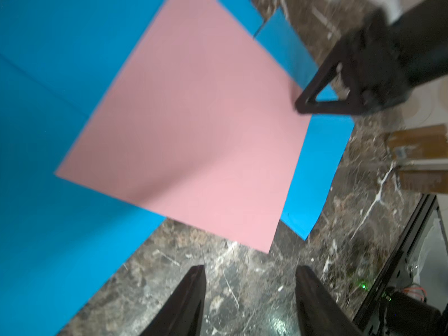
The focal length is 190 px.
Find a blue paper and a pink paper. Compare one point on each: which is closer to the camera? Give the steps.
Blue paper: at (62, 235), depth ≈ 12.4 cm
Pink paper: at (189, 144), depth ≈ 16.6 cm
Comparison: 12.4 < 16.6
Closer to the camera: blue paper
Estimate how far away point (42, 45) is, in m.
0.121
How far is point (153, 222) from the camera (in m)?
0.151
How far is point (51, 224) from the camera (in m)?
0.122
